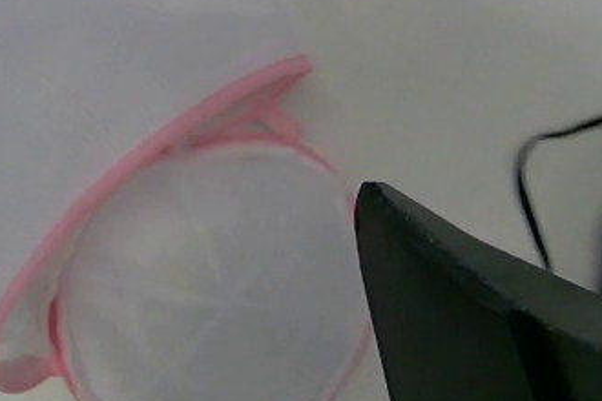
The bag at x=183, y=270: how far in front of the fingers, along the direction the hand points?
Estimated 76 mm.

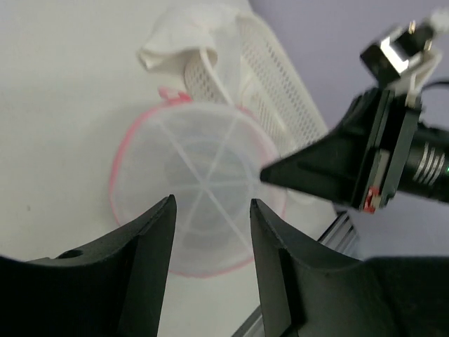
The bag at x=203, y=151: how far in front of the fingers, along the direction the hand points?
Estimated 81 mm.

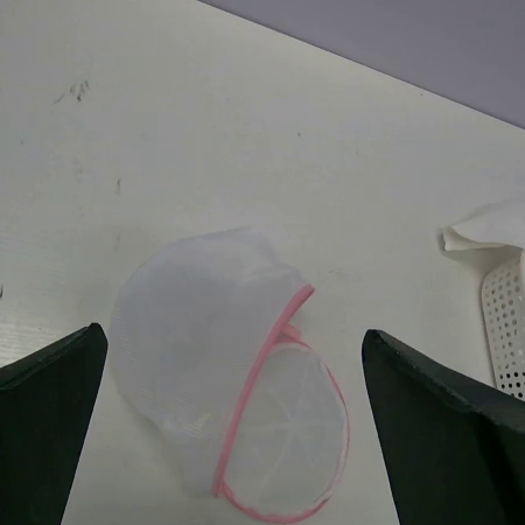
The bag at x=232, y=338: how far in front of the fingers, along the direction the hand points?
Estimated 155 mm.

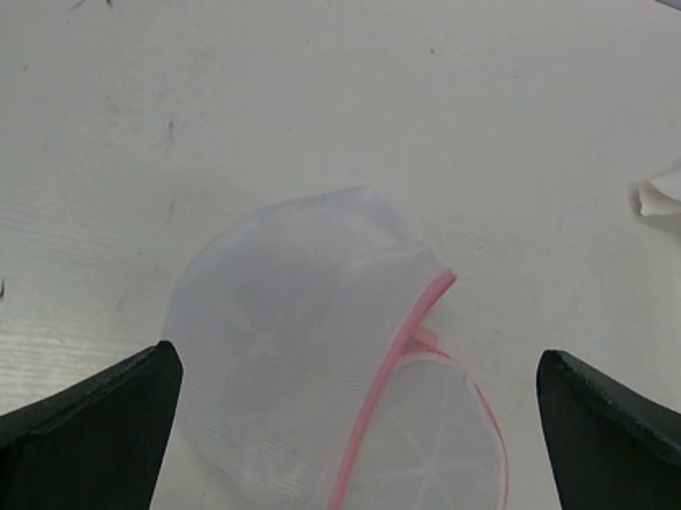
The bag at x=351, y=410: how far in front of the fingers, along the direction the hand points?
Estimated 121 mm.

